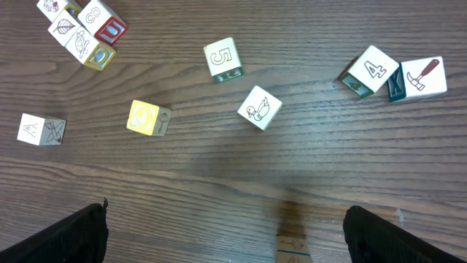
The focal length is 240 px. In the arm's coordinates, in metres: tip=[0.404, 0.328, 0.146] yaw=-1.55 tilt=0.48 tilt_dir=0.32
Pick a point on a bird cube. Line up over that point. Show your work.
Bird cube: pixel (260, 108)
Where the gripper would land: (254, 168)
Offset right in the picture: about 0.007 m
Offset up in the picture: about 0.058 m
Picture right, in the arm's axes = (cos(yaw), sin(yaw)) = (cos(-1.55), sin(-1.55)) = (0.021, -1.000)
Picture up, in the arm's axes = (-sin(yaw), cos(yaw)) = (1.000, 0.021)
Move = offset right * picture right + offset up * picture up = 0.007 * (0.021, -1.000) + 0.058 * (1.000, 0.021) = (0.058, -0.006) m
Goal = tip + move = (0.404, 0.328) + (0.058, -0.006) = (0.462, 0.322) m
Length of the move = sqrt(0.058^2 + (-0.006)^2) = 0.058 m
Already lined up (within 0.02 m)? 0.058 >= 0.02, so no
